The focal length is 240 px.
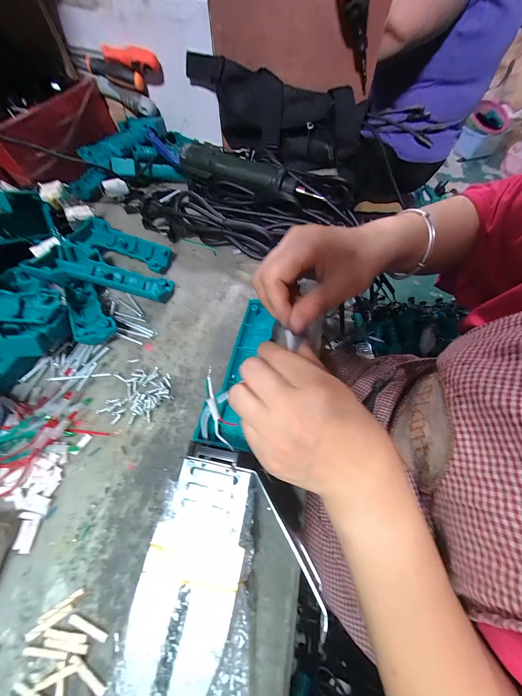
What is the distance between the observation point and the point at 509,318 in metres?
0.20

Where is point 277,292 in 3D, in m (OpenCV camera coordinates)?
(0.012, -0.040, 0.171)

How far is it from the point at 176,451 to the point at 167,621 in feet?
0.36

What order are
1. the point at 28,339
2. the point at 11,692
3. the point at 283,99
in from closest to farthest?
the point at 11,692, the point at 28,339, the point at 283,99

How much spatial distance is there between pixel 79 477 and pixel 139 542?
82mm

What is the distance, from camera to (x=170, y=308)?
31.7 centimetres

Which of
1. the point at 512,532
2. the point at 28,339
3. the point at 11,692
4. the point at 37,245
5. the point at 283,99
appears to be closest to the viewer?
the point at 512,532

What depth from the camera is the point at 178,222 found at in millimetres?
364

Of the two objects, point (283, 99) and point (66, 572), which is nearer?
point (66, 572)

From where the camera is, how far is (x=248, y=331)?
26.4cm

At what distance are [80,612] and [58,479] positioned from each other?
0.326 feet

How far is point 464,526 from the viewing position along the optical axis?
15.6 centimetres

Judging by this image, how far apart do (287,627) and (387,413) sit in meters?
0.23

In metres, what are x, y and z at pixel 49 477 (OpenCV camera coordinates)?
(-0.191, 0.116, 0.215)

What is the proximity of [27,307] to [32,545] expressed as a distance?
23.1cm

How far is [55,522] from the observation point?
20.3 cm

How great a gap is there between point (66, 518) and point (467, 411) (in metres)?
0.33

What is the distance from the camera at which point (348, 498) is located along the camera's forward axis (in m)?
0.14

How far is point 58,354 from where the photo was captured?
281 mm

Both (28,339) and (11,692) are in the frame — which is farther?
(28,339)

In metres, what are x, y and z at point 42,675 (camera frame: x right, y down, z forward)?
(-0.146, 0.218, 0.159)

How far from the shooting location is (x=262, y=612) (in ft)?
0.57

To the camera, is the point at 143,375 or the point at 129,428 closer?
the point at 129,428
